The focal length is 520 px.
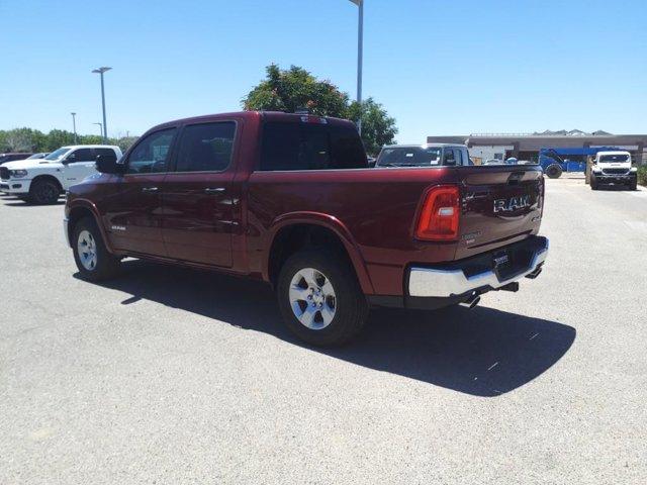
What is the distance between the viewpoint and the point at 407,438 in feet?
9.74

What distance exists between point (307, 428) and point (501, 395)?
1.34 m

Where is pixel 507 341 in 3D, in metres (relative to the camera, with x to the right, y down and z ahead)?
(1.59, 0.85, 4.50)

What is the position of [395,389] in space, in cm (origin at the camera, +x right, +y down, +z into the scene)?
(50, 101, 358)

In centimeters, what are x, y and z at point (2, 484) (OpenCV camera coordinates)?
(-158, 119, 256)

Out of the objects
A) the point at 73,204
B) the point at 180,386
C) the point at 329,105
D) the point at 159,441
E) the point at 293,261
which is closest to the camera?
the point at 159,441

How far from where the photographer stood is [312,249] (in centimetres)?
424

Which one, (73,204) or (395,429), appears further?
(73,204)

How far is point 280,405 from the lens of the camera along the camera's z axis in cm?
335

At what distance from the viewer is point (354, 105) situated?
18.6 meters

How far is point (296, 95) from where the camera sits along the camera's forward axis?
1816 cm

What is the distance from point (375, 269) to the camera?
3.79 m

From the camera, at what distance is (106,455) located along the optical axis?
2.81 metres

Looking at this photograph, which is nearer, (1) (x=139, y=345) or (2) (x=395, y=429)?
(2) (x=395, y=429)

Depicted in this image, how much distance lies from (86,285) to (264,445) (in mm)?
4379

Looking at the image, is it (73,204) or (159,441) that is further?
(73,204)

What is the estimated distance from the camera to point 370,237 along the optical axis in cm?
377

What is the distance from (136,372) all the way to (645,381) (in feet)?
12.0

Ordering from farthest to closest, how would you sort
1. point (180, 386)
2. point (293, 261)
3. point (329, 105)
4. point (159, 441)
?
point (329, 105), point (293, 261), point (180, 386), point (159, 441)

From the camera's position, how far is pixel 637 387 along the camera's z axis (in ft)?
11.7

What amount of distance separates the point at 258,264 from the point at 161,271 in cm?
307

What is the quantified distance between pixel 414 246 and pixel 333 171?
2.93 feet

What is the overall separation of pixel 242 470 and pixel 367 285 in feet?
5.42
